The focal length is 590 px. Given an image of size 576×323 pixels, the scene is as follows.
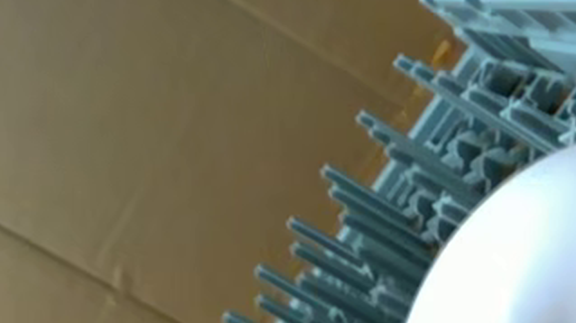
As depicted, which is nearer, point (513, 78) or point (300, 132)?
point (513, 78)

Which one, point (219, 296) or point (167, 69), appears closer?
point (167, 69)

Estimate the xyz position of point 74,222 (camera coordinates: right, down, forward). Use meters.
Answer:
(-0.265, 0.076, 0.714)

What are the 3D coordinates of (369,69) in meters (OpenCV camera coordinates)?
(0.092, -0.105, 0.678)

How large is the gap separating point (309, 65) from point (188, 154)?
0.177 meters

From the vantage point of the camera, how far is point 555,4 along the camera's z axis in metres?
0.276

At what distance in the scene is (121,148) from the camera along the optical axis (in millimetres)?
691

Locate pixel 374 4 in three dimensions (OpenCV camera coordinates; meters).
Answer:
(0.095, -0.175, 0.659)

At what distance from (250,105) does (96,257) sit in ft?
0.901

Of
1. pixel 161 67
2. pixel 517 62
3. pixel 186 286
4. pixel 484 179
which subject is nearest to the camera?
pixel 484 179

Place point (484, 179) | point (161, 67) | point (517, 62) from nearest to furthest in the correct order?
point (484, 179) < point (517, 62) < point (161, 67)

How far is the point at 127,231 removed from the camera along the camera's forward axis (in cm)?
72.0

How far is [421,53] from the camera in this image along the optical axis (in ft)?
2.216

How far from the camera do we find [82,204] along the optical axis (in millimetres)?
707

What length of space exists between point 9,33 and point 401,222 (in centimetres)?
48.3

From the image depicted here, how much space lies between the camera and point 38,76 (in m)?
0.662

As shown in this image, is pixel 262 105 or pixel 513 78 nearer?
pixel 513 78

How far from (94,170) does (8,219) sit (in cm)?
13.0

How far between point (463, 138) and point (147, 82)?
1.214 feet

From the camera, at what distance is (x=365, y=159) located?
707mm

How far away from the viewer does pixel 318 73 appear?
26.64 inches

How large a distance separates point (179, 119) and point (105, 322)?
290 millimetres

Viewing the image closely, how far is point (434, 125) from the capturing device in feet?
1.688
